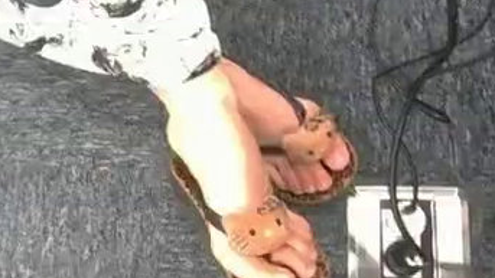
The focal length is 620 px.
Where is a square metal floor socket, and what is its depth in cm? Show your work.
Pixel: (394, 277)
Edge pixels: (349, 246), (469, 246)
Size in the image = 469 - 349 = 120 px
Physical size ≈ 12.0 cm
Distance from the camera = focal length · physical size / size in the image = 620 · 12.0 / 120 = 62.0 cm
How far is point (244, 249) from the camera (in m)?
0.52
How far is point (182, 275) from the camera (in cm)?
69.8
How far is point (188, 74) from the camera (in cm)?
53.0
